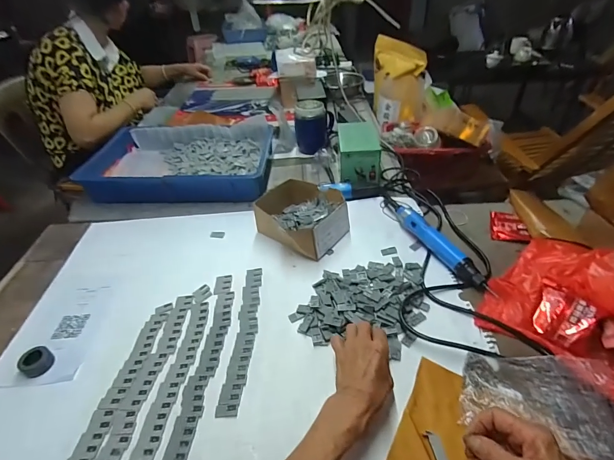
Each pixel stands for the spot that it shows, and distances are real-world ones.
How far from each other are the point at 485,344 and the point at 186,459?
1.364ft

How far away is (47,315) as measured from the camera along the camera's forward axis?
1.843 ft

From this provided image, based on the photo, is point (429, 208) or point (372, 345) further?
point (429, 208)

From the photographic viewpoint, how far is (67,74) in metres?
1.135

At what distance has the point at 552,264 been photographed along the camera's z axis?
53.5 centimetres

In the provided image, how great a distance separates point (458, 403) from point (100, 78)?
4.943 feet

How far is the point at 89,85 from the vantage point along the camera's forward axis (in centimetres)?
117.7

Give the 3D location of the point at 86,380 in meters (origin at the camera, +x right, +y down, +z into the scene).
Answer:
(-0.311, 0.213, 0.478)

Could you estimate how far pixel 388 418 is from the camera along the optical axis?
41.3 centimetres

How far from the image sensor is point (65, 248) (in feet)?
2.396

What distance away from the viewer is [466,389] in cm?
43.5

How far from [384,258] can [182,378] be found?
388 millimetres

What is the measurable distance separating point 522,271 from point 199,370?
533mm

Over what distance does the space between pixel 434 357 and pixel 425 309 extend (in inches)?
3.31

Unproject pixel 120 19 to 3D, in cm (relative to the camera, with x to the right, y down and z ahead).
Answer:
(-69.9, -78.9, 127.3)

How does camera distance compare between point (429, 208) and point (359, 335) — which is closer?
point (359, 335)

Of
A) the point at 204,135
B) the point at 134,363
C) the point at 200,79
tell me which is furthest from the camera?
the point at 200,79

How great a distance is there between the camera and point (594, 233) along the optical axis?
2.000ft

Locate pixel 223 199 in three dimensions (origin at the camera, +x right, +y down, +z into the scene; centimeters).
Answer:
(-19.7, -7.2, 80.5)

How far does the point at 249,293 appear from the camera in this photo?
582mm

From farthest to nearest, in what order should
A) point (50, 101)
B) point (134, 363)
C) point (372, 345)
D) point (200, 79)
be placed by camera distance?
point (200, 79) → point (50, 101) → point (134, 363) → point (372, 345)

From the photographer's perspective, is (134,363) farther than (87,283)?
No

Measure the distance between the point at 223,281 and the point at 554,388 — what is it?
49.2cm
